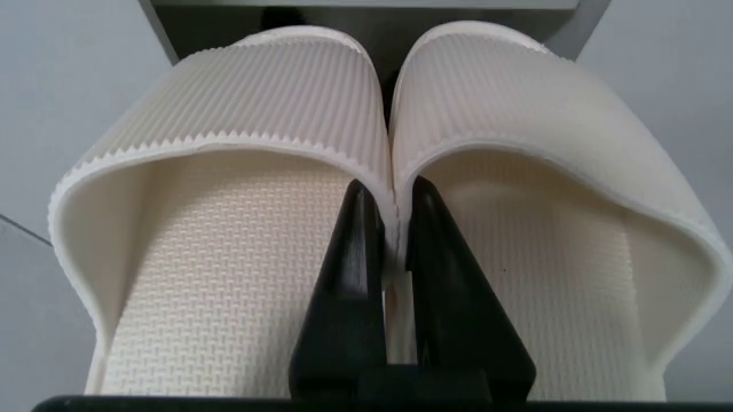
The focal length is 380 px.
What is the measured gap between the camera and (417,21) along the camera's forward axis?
0.278 metres

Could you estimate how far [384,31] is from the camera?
0.285 meters

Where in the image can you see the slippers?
(229,263)
